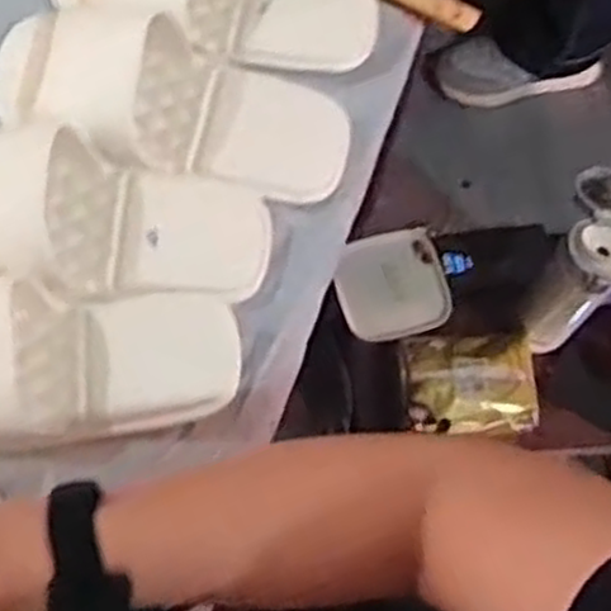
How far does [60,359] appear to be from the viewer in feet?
1.857

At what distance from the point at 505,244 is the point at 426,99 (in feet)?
1.261

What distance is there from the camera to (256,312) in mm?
598

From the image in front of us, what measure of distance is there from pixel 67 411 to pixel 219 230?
0.485 ft

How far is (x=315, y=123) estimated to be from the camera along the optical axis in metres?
0.637

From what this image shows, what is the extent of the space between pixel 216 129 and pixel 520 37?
87.6cm

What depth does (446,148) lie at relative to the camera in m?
1.376

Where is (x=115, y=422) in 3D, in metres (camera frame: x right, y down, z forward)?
(-0.112, 0.069, 0.554)

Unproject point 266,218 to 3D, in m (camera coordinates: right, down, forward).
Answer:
(-0.025, -0.056, 0.610)

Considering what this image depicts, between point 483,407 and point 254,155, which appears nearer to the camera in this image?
point 254,155

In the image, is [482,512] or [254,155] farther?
[254,155]

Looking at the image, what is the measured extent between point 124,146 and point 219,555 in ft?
0.916

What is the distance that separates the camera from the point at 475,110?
4.472 ft

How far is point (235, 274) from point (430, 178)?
839 mm

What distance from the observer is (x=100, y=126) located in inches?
23.00

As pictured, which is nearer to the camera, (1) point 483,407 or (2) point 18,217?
(2) point 18,217

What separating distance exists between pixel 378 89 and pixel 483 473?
13.65 inches

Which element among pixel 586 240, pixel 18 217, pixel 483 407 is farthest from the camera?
pixel 483 407

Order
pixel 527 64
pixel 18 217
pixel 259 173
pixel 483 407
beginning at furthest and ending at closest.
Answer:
pixel 527 64
pixel 483 407
pixel 259 173
pixel 18 217

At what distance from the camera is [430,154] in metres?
1.379

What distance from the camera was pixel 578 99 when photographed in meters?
1.430

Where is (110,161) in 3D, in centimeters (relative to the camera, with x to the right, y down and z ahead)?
(-12.4, -9.2, 60.3)

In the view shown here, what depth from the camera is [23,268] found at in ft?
1.820
